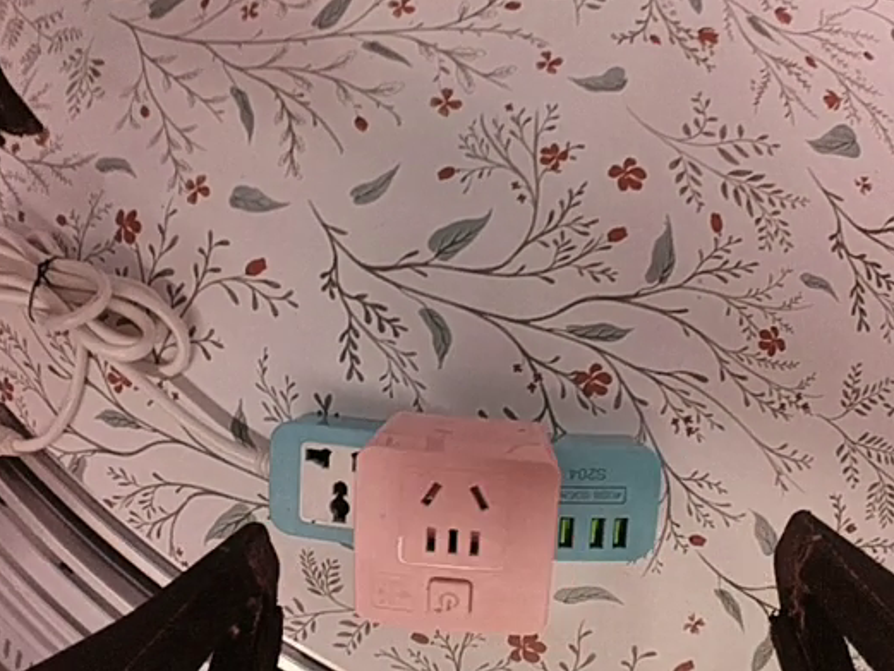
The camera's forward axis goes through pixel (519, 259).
Question: Relative to the point where the closed fingertips meet, find the position of the pink adapter along the camera axes x right, y up, z backward. Give the answer in mm.
Answer: (-19, -14, -63)

Question: I'm trying to figure out where the teal power strip is compared to the tips of the gripper fingers. Can you give me x, y, z in mm? The axes follow the camera: x right, y up, z backward.
Answer: (35, -44, -122)

